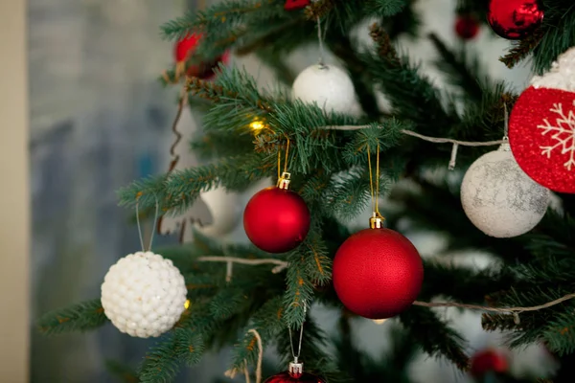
- true distance the matte red bauble located at x=378, y=273 to the small white ornament located at x=502, y=195: 5.5 inches
- the gold ornament string located at x=377, y=182 ↔ pixel x=170, y=307 distance: 9.4 inches
- distance camera to the small white ornament located at x=502, y=195: 26.9 inches
- Euclidean pixel x=120, y=287–pixel x=544, y=154: 16.1 inches
- lens-to-gold ornament string located at x=377, y=182 distance: 26.8 inches
- nearer to lens (pixel x=544, y=154 / pixel x=120, y=287): pixel x=544, y=154
- farther item, pixel x=170, y=307 vs the matte red bauble located at x=378, y=273: pixel x=170, y=307
